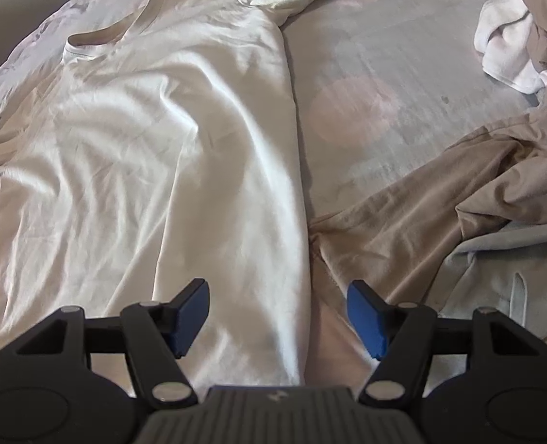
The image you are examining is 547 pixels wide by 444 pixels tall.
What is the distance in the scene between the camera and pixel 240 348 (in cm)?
20.8

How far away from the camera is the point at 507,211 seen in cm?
16.4

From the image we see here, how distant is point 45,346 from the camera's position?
0.071 metres

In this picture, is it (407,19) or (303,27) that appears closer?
(407,19)

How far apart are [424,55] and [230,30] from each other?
0.226 m

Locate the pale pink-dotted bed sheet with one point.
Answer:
(383, 77)

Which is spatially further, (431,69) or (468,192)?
(431,69)

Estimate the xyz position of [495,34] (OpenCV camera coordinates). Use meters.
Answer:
(0.169, -0.140, 0.210)

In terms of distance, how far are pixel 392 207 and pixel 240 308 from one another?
11.1 centimetres

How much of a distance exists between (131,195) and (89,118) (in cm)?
18.8

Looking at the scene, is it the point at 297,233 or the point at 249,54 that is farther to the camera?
the point at 249,54

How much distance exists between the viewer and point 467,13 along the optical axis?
25.9 cm

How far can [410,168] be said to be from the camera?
221 millimetres

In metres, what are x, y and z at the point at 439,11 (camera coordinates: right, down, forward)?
(0.156, -0.196, 0.272)

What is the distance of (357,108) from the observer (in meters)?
0.259

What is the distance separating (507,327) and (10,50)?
247.6 centimetres

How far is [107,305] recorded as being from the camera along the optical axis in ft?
0.864

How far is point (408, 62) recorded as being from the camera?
26.0 centimetres
